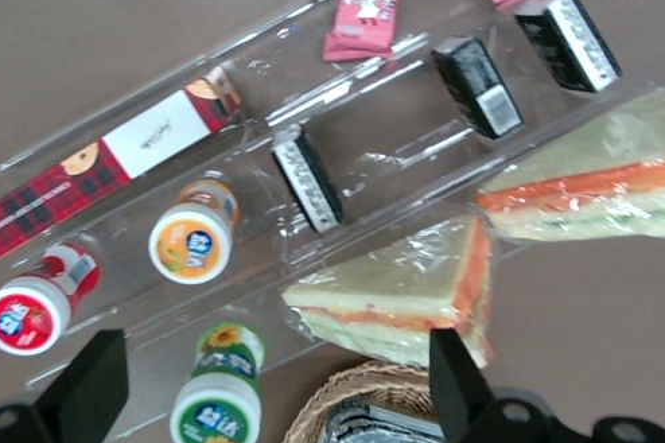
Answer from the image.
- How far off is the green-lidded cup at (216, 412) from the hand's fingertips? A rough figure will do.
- I'd put it at 20 cm.
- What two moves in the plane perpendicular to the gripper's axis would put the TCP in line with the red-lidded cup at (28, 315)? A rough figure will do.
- It's 19 cm left and 9 cm down.
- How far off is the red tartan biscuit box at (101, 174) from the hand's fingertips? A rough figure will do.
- I'd put it at 29 cm.
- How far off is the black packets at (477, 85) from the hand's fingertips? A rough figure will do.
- I'd put it at 26 cm.
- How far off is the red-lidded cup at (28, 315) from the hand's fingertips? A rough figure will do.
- I'd put it at 29 cm.
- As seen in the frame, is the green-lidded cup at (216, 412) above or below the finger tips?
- In the frame, the green-lidded cup at (216, 412) is below the finger tips.
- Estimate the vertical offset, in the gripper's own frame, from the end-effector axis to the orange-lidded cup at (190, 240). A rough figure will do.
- Move the gripper 3 cm down.
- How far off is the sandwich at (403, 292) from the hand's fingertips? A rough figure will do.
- I'd put it at 17 cm.
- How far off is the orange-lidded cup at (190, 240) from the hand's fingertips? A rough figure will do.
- I'd put it at 21 cm.
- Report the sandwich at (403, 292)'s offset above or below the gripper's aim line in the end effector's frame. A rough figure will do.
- It's 5 cm down.
